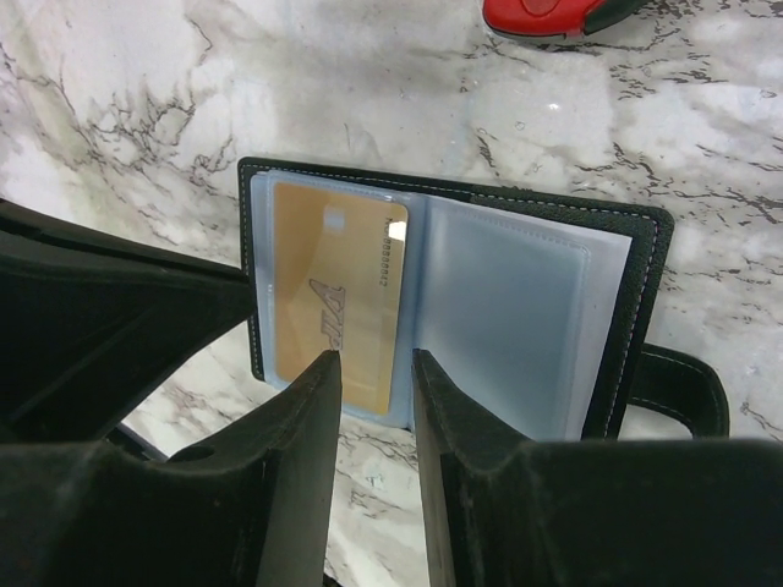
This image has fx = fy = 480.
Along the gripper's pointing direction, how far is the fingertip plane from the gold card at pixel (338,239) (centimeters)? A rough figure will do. 5 cm
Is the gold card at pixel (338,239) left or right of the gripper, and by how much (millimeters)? 14 mm to the left
